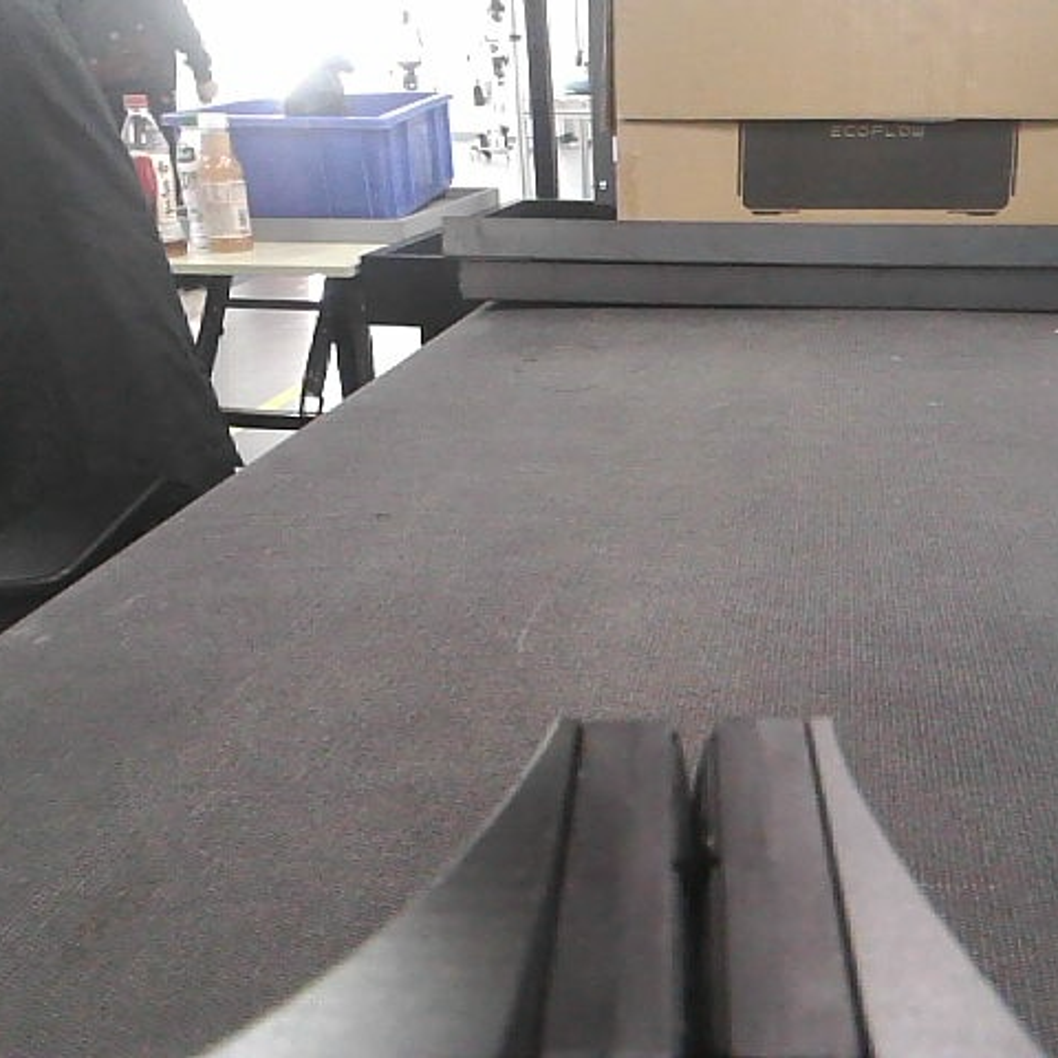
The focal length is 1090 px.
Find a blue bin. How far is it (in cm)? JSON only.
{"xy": [375, 164], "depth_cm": 152.0}
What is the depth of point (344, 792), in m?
0.35
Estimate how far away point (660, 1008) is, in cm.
7.4
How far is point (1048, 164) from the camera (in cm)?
96.4
